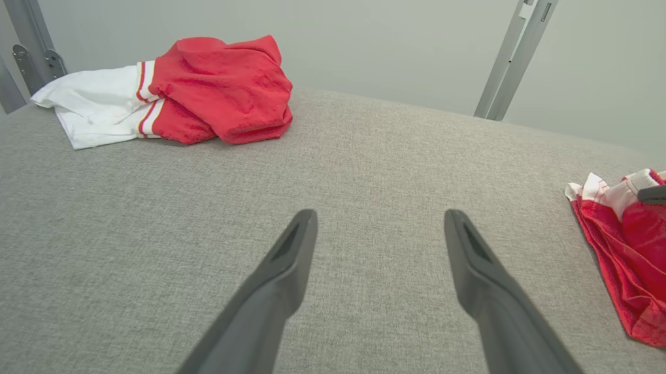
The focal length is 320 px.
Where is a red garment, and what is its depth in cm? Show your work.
Pixel: (223, 80)
Opposite edges: (137, 91), (291, 89)
Span in the image = sqrt((291 - 137)^2 + (91 - 89)^2) = 154 px
Physical span ≈ 13.2 cm
Depth = focal length * physical span / span in the image = 320 * 13.2 / 154 = 27.4 cm
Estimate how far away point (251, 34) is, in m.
0.655
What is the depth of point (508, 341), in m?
0.066
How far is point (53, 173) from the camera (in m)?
0.223
